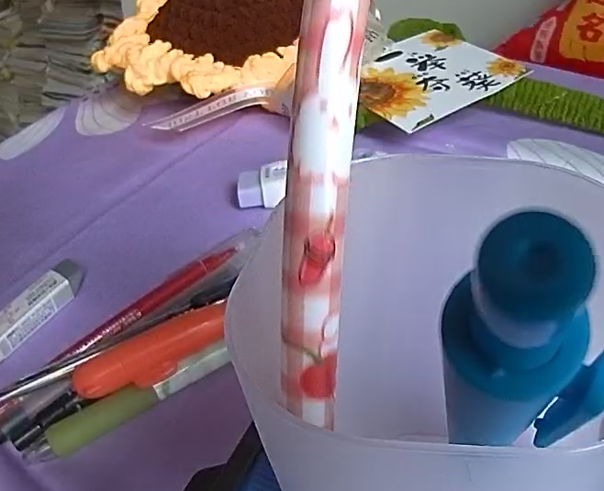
**How long would a straight line from point (x=69, y=91) to point (x=574, y=75) be in centimetres? Reply in plain English.**
114.1cm

**In this picture, how far from the camera is point (x=472, y=50) in centimetres? Reply in plain English.**
About 34.6cm.

**What's the spatial distance between point (x=340, y=47) and point (x=78, y=300) in centimetres? Reply in plain English.**
Best guess: 20.1cm.

